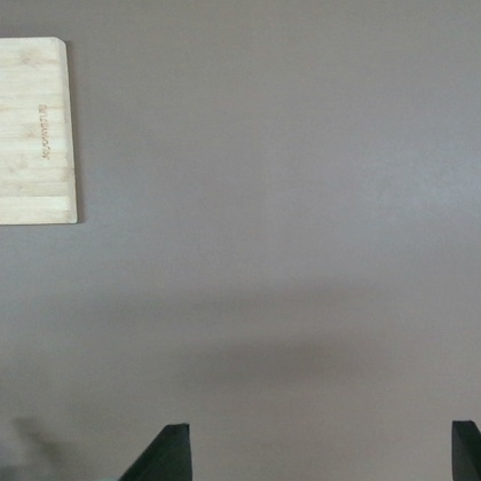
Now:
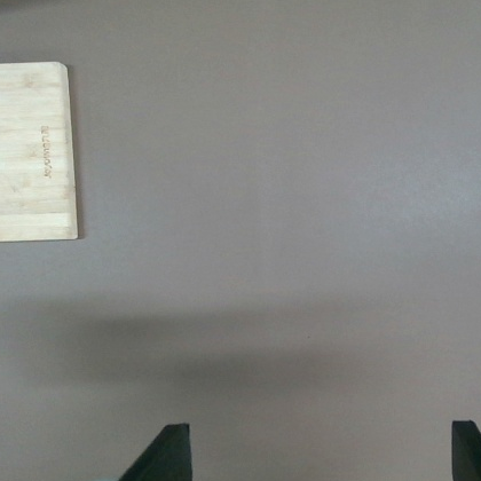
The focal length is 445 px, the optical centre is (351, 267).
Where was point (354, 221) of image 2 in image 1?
[363, 208]
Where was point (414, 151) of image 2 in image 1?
[426, 136]
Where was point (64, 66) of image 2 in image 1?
[63, 42]
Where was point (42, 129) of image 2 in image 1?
[40, 109]
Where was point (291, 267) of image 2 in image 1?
[297, 255]
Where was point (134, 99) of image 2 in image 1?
[136, 78]
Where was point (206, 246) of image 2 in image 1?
[210, 232]
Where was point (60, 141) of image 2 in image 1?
[58, 121]
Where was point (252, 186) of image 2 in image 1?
[258, 170]
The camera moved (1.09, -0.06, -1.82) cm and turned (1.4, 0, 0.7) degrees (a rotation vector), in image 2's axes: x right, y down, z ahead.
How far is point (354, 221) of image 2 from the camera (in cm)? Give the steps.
Same point in image 1: (363, 208)
Lens distortion: small
Corrected for the turn = (363, 208) rotated by (-1.4, 0, -0.7) degrees = (362, 219)
Shift in x = 362 - 354 = 8 px, too small to triangulate
Depth: about 60.8 cm
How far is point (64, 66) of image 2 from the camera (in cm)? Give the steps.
Same point in image 1: (63, 42)
Lens distortion: small
Corrected for the turn = (63, 42) rotated by (-1.4, 0, -0.7) degrees = (64, 59)
Shift in y = 59 - 66 = -7 px, too small to triangulate
Depth: about 60.6 cm
